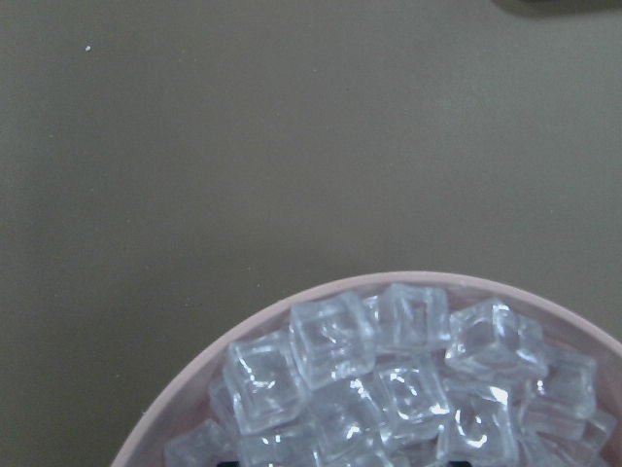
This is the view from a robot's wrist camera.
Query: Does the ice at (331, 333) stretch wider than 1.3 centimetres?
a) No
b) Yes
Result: b)
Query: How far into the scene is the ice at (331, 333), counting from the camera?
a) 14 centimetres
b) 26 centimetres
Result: a)
